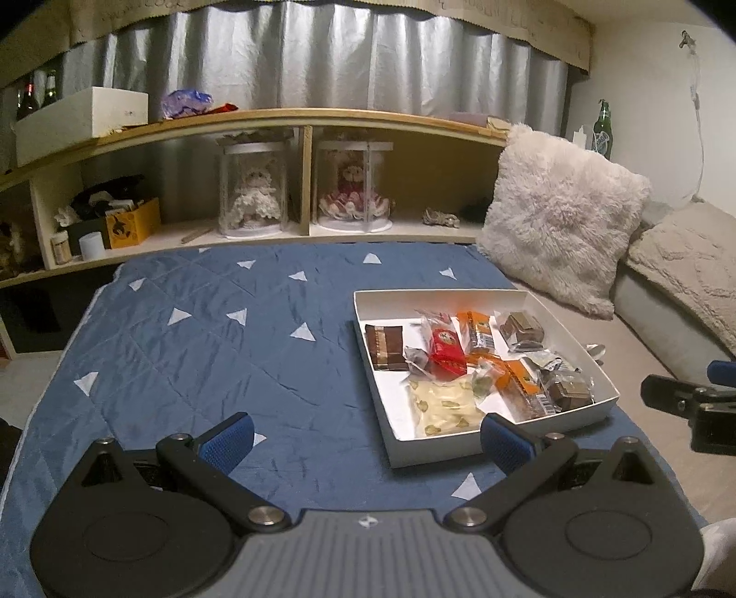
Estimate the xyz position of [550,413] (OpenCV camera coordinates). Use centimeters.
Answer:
(22.0, 9.3, 36.4)

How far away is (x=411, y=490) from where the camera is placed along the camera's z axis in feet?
1.02

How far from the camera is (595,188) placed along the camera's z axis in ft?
1.84

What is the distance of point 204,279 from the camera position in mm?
566

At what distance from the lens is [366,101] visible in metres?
0.86

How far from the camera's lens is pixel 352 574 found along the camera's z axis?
1.81 inches

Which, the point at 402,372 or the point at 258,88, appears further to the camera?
the point at 258,88

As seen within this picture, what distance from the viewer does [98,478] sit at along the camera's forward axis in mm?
67

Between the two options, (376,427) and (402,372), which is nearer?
(376,427)

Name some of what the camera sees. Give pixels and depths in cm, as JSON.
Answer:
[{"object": "blue quilt", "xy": [207, 330], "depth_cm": 46.6}, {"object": "brown bar", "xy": [386, 346], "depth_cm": 46.7}, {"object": "red pack", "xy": [445, 353], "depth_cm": 43.6}, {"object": "wooden shelf", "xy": [294, 119], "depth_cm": 58.5}, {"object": "white box", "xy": [501, 296], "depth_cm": 57.1}, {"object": "pale yellow bag", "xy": [444, 407], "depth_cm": 37.1}]

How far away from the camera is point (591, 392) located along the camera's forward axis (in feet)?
1.36

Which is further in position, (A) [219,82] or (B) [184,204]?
(B) [184,204]

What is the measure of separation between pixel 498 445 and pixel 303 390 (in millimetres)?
320

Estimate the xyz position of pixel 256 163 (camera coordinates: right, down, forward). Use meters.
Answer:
(-0.249, -0.387, 0.679)

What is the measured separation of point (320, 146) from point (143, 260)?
471 millimetres

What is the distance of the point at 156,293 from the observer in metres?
0.52

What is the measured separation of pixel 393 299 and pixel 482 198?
73.1 centimetres

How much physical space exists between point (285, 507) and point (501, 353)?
1.245ft
